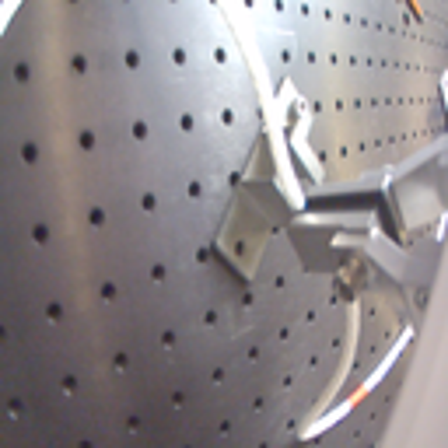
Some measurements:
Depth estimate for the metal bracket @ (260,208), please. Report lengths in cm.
19.9 cm
